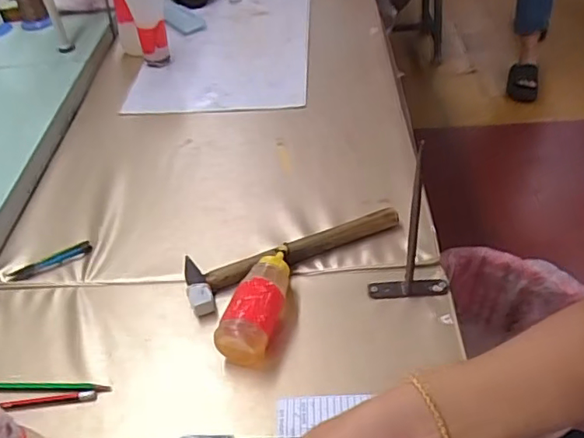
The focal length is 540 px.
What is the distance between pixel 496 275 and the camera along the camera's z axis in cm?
109.1

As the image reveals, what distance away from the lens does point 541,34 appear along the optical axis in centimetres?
219.6

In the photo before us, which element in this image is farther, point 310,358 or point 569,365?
point 310,358

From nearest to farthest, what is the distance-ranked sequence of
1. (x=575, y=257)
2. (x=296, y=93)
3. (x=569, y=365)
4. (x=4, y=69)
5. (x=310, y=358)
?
(x=569, y=365) < (x=310, y=358) < (x=296, y=93) < (x=4, y=69) < (x=575, y=257)

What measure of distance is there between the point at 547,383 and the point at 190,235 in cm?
42.8

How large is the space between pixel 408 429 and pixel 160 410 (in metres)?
0.249

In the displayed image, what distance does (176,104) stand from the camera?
0.873 m

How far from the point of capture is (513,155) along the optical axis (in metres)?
1.986

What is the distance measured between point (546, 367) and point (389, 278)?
0.220m

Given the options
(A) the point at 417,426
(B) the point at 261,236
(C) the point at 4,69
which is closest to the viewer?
(A) the point at 417,426

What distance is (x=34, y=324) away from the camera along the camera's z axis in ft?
1.842

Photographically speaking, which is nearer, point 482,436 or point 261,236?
point 482,436

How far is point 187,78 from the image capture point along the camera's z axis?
0.948 m

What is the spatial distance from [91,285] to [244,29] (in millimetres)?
669

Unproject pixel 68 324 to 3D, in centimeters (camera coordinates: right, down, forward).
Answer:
(-23.8, 11.3, 55.8)

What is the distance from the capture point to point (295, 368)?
19.96 inches

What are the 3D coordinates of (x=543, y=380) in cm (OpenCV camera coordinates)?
(17.0, 11.1, 36.1)

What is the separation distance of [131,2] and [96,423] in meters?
0.786

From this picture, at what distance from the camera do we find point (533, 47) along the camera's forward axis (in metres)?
2.181

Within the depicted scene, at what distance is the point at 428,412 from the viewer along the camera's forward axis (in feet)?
1.078

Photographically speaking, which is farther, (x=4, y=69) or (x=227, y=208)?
(x=4, y=69)

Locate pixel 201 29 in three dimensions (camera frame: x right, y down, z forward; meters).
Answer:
(-0.178, -0.367, 1.073)
